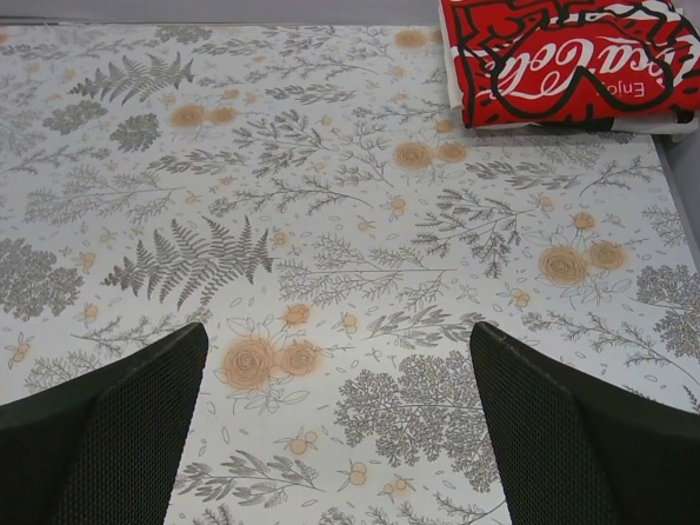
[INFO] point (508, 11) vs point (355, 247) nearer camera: Point (355, 247).
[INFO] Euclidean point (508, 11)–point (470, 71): 123 millimeters.
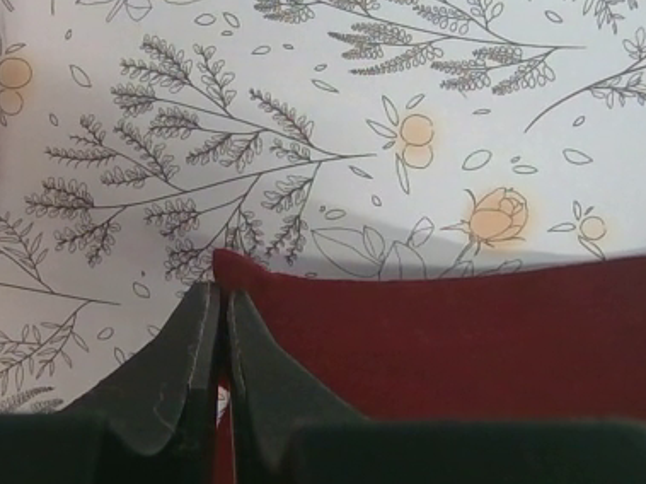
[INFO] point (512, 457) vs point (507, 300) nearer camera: Point (512, 457).
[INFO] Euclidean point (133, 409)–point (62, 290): 163 millimeters.
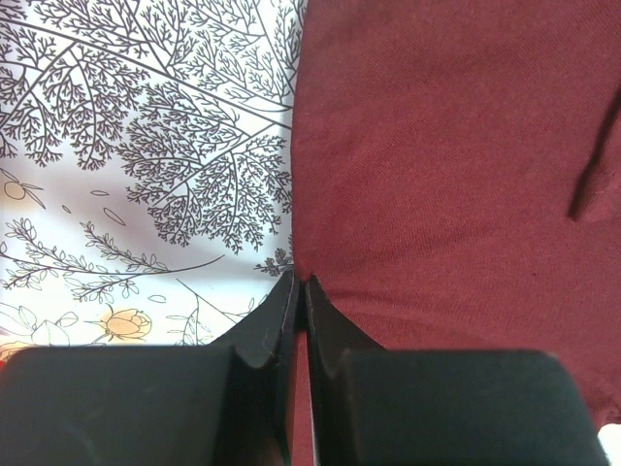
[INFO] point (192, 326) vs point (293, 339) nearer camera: Point (293, 339).
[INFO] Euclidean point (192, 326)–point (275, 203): 69 millimeters.
